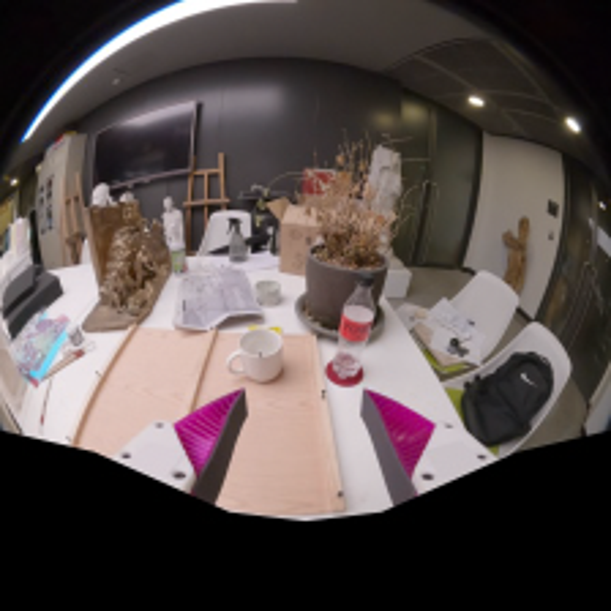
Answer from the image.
Q: width of the white cup at (x=255, y=366) in metres? Round it.
A: about 0.10 m
Q: How far off is the white cup at (x=255, y=366) from whoever took this picture in metres? Round it.
A: about 0.45 m
Q: Distance between the dark bag at (x=484, y=410) and the white cup at (x=255, y=366) please
Measure in metres. Round it.
A: about 0.85 m
